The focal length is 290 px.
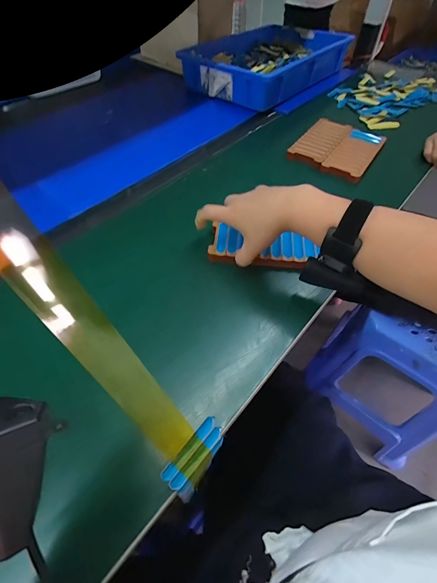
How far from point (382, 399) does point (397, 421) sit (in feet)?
0.305

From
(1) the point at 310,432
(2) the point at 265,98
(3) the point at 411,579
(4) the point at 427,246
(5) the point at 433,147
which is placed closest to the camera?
(3) the point at 411,579

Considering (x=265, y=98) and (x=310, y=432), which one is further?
(x=265, y=98)

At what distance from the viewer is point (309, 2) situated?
150.3cm

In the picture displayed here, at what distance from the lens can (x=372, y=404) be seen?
1.161 meters

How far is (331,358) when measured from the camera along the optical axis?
0.810 metres

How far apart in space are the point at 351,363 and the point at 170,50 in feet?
3.332

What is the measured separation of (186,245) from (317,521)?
1.287 feet

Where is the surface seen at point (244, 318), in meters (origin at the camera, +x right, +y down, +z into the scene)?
(0.039, 0.040, 0.431)

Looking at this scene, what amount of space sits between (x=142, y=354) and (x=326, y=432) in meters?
0.340

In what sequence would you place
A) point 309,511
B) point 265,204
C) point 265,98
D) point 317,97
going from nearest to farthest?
point 265,204 → point 309,511 → point 265,98 → point 317,97

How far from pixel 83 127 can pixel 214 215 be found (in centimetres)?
48.1

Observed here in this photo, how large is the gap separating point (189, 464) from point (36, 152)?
0.643 metres

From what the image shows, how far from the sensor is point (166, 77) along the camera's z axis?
778mm

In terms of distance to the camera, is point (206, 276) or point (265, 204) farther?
point (206, 276)

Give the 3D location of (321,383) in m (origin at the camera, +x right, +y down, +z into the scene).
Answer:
(0.301, 0.270, 0.853)

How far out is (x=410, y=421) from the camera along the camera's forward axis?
73.0 cm

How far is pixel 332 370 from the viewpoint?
0.821m

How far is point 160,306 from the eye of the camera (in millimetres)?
426

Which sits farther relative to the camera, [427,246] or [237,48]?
[237,48]

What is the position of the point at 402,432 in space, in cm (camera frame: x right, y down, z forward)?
(47.8, 36.6, 75.8)

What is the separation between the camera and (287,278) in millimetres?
424

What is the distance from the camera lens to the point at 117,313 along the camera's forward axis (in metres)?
0.399
